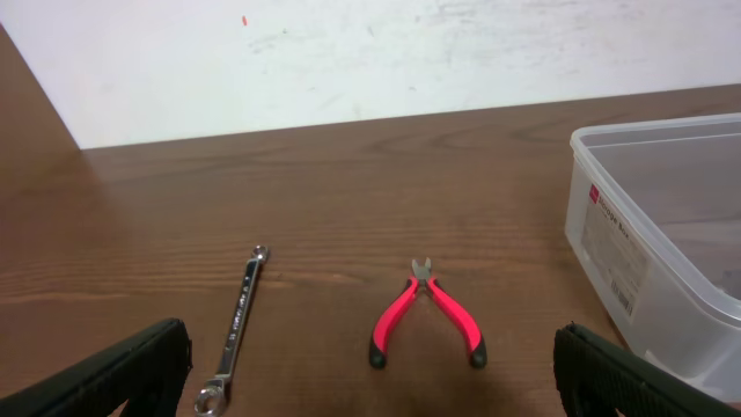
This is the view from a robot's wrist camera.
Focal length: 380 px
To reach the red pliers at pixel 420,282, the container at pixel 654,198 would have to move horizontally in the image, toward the left.
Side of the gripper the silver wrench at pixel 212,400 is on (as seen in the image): left
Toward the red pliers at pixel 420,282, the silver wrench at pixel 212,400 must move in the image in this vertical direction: up.
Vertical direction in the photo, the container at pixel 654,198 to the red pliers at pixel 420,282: down.
